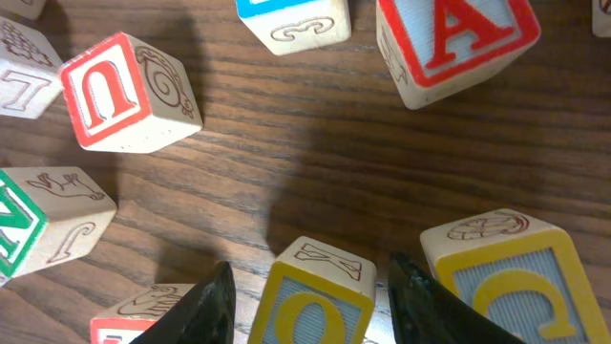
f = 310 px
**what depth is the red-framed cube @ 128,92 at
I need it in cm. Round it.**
around 10 centimeters

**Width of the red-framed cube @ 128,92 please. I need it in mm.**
around 42 millimeters

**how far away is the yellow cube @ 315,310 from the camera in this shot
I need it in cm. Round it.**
around 8 centimeters

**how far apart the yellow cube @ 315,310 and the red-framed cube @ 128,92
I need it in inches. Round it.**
around 3 inches

